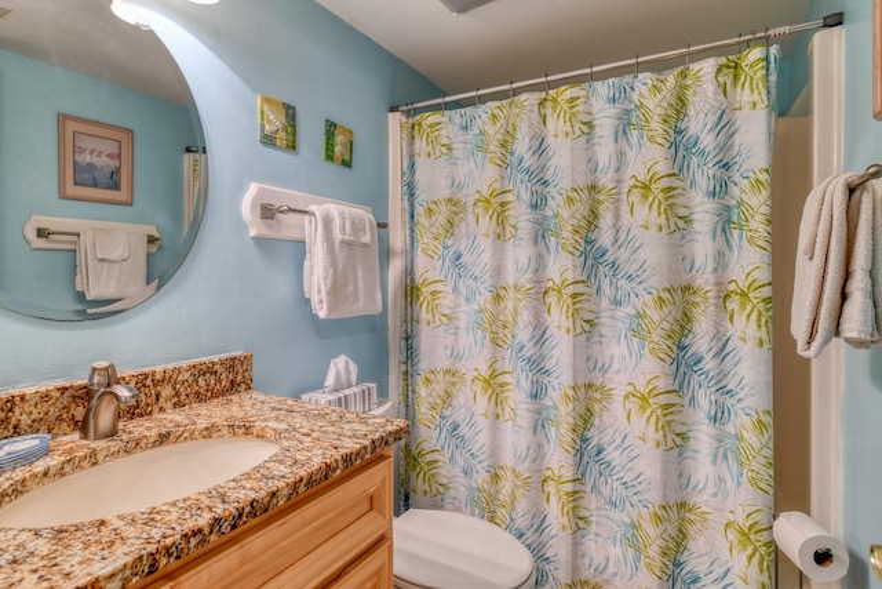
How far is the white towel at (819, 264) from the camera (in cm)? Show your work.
Edges: (832, 175), (810, 358)
True size ~ 38.3 cm
Size in pixels = sqrt((832 - 810)**2 + (358 - 175)**2) = 184 px
Focal length ~ 450 px
Distance from the camera = focal length * true size / size in pixels = 450 * 38.3 / 184 = 93.7 cm
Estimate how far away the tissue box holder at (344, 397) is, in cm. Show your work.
Edges: (300, 399), (377, 391)
True size ~ 26.0 cm
Size in pixels = sqrt((377 - 300)**2 + (399 - 391)**2) = 77 px
Distance from the camera = focal length * true size / size in pixels = 450 * 26.0 / 77 = 151.9 cm
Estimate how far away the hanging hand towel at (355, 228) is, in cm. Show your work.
Edges: (333, 224), (375, 224)
True size ~ 14.5 cm
Size in pixels = 375 - 333 = 42 px
Distance from the camera = focal length * true size / size in pixels = 450 * 14.5 / 42 = 155.4 cm
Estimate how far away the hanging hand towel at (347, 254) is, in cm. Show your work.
Edges: (338, 204), (338, 319)
True size ~ 37.3 cm
Size in pixels = 319 - 204 = 115 px
Distance from the camera = focal length * true size / size in pixels = 450 * 37.3 / 115 = 146.0 cm
